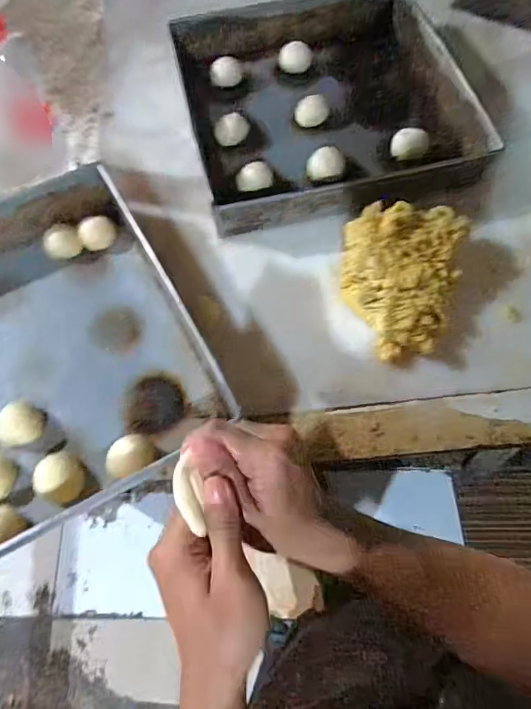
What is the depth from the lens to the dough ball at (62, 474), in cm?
51.5
